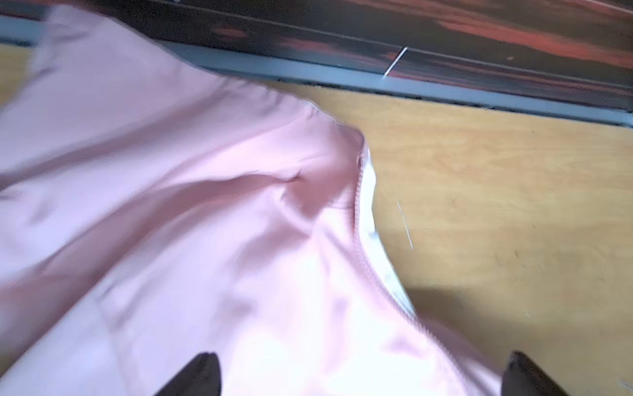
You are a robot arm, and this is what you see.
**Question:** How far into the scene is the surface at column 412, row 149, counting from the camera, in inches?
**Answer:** 14.5

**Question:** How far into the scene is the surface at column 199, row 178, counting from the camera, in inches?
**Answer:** 10.4

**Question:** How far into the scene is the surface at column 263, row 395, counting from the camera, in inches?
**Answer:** 9.1

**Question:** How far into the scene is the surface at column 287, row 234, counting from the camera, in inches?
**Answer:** 10.1

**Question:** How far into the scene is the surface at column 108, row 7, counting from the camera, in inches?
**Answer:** 12.1

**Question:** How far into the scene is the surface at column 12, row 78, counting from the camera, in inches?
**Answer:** 11.7

